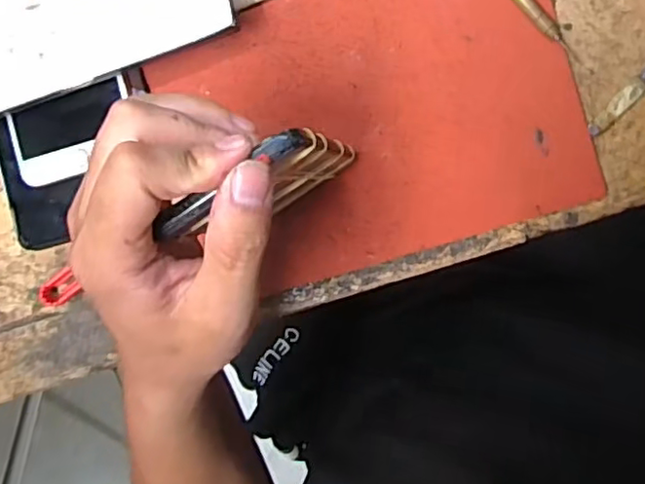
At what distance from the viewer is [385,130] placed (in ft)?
1.261

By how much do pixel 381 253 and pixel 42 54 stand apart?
0.237m

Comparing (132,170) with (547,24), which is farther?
(547,24)

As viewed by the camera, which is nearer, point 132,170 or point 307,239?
point 132,170

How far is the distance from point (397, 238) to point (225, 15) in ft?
0.557

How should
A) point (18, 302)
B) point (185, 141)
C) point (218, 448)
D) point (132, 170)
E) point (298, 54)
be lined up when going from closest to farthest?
point (132, 170), point (185, 141), point (218, 448), point (298, 54), point (18, 302)

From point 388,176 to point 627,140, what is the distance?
0.494 feet

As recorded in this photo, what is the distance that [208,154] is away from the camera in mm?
232

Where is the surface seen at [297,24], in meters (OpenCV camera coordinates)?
(-0.015, -0.136, 0.381)

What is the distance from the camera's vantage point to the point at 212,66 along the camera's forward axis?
0.392m

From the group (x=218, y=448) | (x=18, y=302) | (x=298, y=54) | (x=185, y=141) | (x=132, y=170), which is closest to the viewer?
(x=132, y=170)

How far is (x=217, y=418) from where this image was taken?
0.344 metres

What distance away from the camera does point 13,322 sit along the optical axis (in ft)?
1.455

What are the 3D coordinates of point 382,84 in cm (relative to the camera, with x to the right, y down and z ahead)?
(3.8, -9.8, 37.9)

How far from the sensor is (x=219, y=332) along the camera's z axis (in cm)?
25.3

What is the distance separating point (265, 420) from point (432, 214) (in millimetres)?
310

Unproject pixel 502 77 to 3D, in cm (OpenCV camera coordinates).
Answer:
(11.0, -10.1, 36.6)

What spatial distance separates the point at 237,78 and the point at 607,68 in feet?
0.756

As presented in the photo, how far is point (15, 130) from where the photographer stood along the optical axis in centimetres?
39.0

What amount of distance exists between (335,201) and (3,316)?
23.2 cm

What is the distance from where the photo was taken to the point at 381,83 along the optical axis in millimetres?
379

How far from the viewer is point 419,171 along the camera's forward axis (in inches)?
15.27
